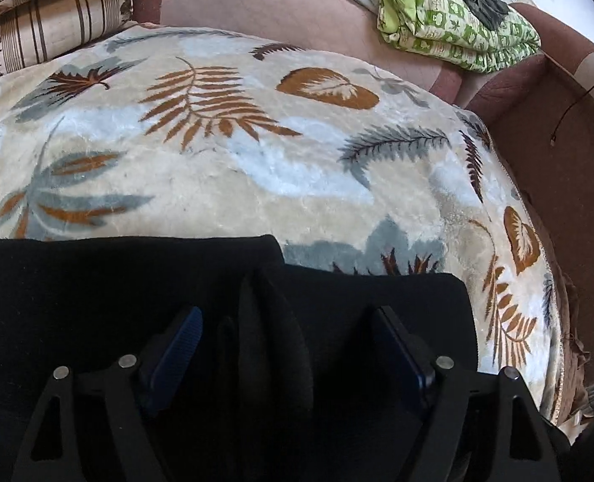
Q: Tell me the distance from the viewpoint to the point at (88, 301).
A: Roughly 8.5 centimetres
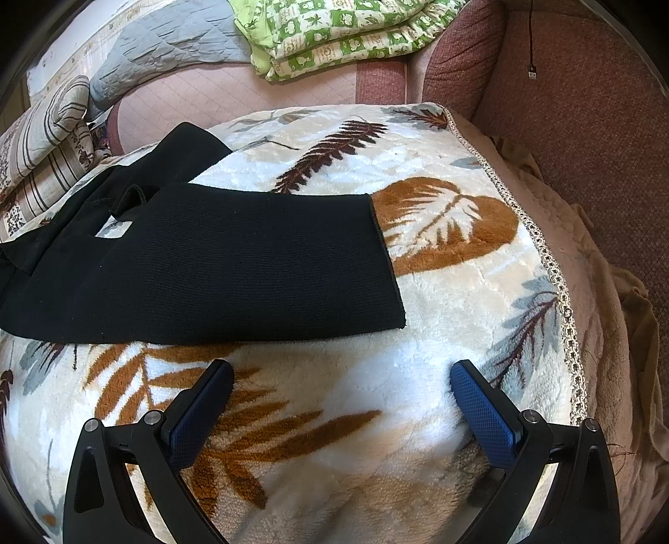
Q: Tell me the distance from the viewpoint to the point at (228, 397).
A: Roughly 9.4 centimetres
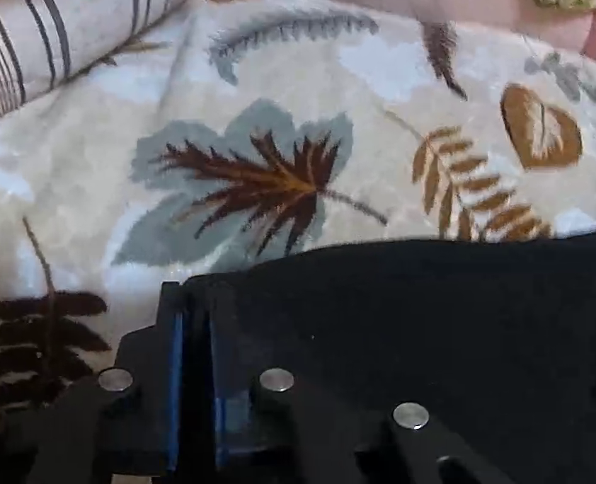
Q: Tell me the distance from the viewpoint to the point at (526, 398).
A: Roughly 16.7 centimetres
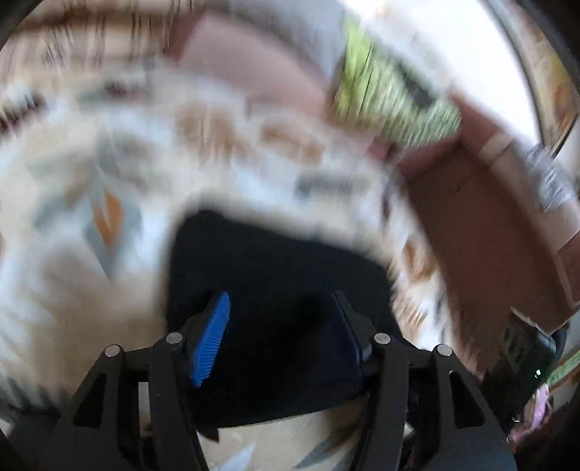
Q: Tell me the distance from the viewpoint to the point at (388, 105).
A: Roughly 46.3 centimetres
